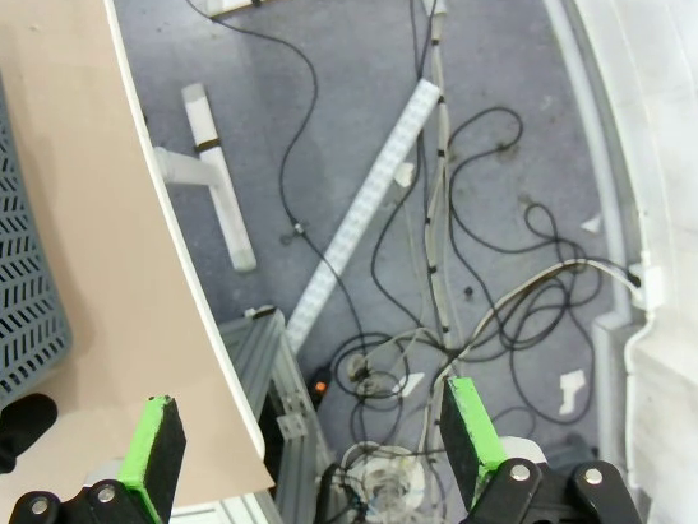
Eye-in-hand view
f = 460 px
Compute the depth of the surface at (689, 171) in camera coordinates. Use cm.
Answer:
The camera is 90.1 centimetres from the surface at (689, 171).
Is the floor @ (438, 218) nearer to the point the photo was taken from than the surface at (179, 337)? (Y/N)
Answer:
N
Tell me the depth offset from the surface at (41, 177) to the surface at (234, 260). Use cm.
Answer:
Roughly 89.9 centimetres farther from the camera.
